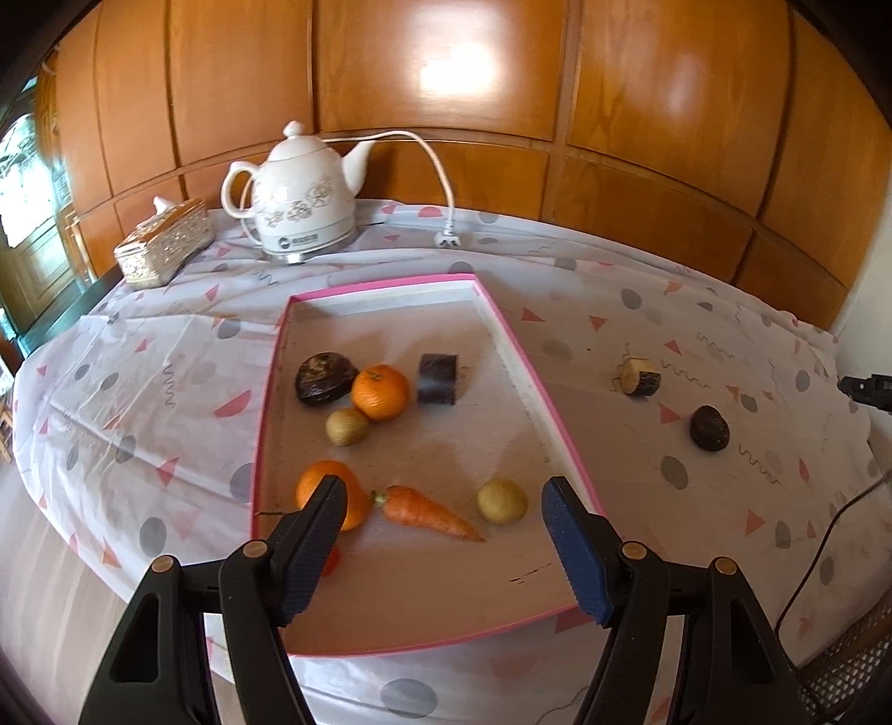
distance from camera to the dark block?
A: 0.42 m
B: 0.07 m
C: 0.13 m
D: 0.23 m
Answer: D
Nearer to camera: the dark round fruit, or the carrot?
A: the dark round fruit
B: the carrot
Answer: B
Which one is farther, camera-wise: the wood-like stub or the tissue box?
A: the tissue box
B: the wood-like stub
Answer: A
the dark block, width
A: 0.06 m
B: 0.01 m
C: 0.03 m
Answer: C
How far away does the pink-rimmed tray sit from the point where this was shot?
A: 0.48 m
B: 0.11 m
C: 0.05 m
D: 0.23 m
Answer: D
